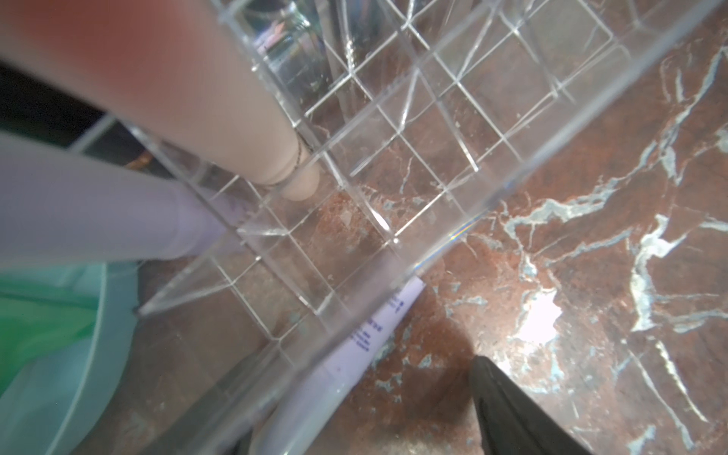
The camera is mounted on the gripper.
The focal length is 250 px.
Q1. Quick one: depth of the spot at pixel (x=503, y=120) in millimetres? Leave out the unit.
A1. 100

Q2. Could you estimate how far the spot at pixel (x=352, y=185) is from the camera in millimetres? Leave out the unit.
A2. 100

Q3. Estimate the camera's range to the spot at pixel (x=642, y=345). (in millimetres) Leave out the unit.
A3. 97

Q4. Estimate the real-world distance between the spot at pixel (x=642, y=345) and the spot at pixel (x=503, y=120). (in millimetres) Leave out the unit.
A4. 96

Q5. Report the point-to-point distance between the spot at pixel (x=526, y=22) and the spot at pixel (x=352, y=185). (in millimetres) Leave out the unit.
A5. 92

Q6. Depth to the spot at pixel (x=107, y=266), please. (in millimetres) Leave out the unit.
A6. 85

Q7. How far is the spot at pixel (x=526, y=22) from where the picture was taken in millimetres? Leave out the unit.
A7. 101

